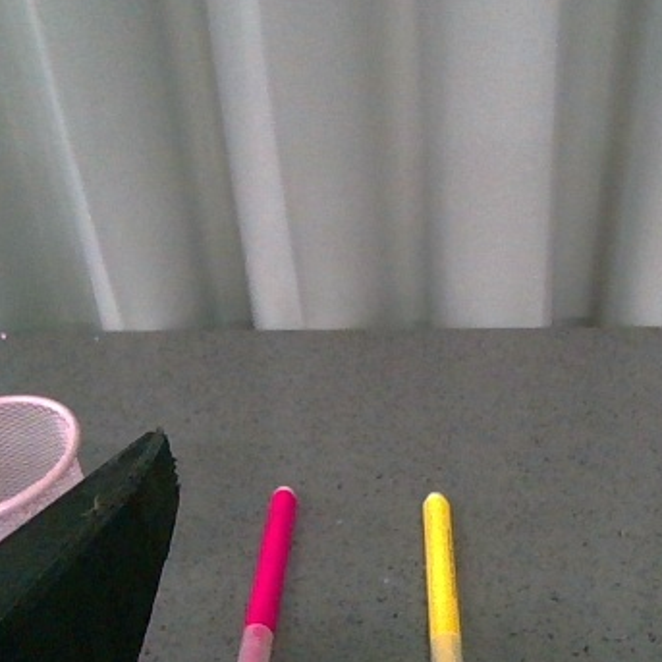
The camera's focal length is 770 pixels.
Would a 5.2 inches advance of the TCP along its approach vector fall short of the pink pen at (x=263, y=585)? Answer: Yes
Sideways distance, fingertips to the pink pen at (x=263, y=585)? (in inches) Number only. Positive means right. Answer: -3.5
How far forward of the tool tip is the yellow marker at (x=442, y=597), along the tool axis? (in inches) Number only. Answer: 7.4
